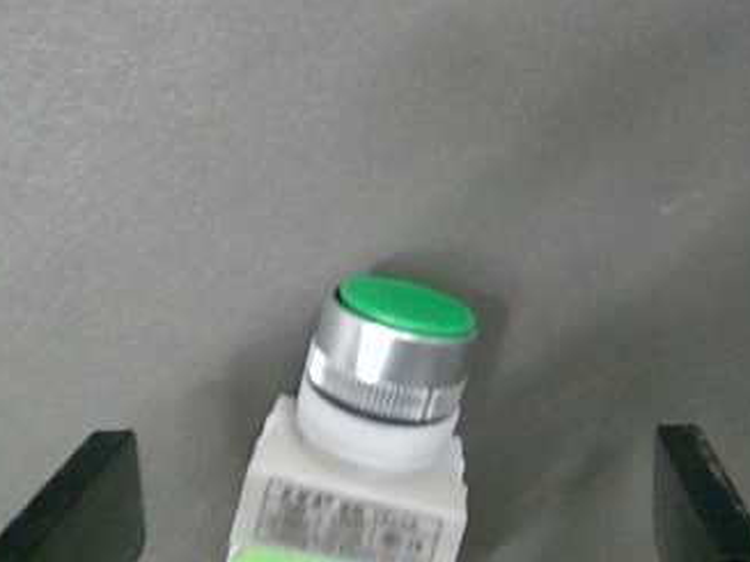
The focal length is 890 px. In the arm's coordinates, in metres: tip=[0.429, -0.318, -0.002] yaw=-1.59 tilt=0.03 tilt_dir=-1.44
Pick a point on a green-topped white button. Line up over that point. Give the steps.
Green-topped white button: pixel (361, 485)
Going straight down, the gripper lands at: (400, 488)
Offset right in the picture ~ -0.005 m
Offset up in the picture ~ 0.010 m
Picture right, in the arm's axes = (cos(yaw), sin(yaw)) = (cos(-1.59), sin(-1.59)) = (-0.019, -1.000)
Picture up, in the arm's axes = (-sin(yaw), cos(yaw)) = (1.000, -0.019)
Move = offset right * picture right + offset up * picture up = -0.005 * (-0.019, -1.000) + 0.010 * (1.000, -0.019) = (0.010, 0.005) m
Goal = tip + move = (0.429, -0.318) + (0.010, 0.005) = (0.439, -0.313) m
Distance to move = sqrt(0.010**2 + 0.005**2) = 0.011 m
Already lined up (within 0.02 m)? 0.011 < 0.02, so yes
